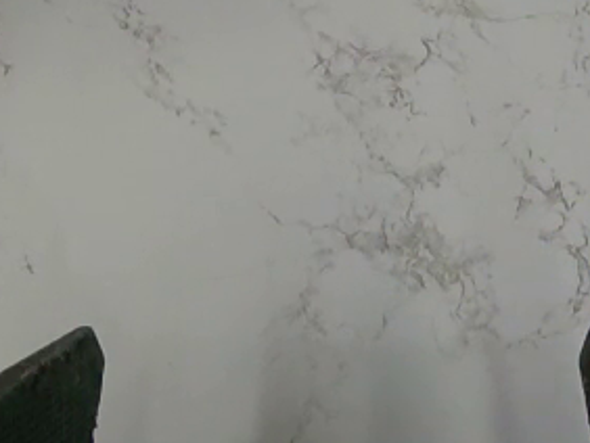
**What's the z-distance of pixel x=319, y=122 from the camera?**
approximately 26.3 cm

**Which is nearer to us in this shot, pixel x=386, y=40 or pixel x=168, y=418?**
pixel x=168, y=418

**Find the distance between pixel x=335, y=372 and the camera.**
approximately 21.8 cm

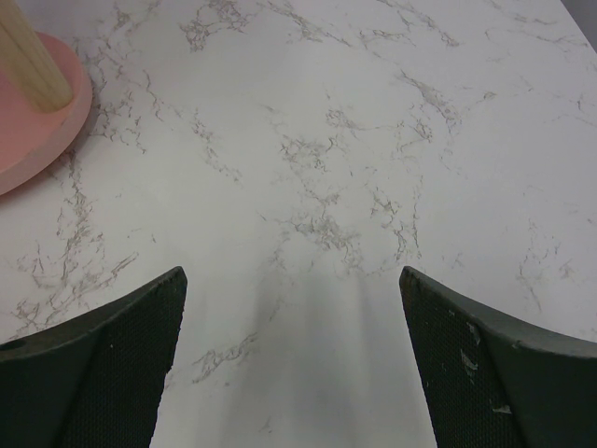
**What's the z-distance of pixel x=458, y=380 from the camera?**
approximately 9.7 cm

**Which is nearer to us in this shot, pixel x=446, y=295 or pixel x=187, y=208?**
pixel x=446, y=295

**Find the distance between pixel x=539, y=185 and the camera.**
approximately 25.8 cm

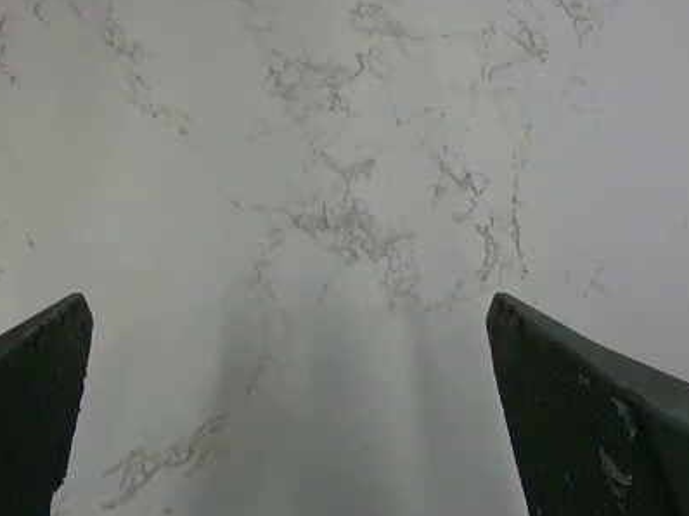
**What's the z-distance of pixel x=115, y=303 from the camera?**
approximately 22.0 cm

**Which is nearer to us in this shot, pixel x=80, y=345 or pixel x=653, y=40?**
pixel x=80, y=345

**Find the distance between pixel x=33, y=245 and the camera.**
approximately 22.8 cm

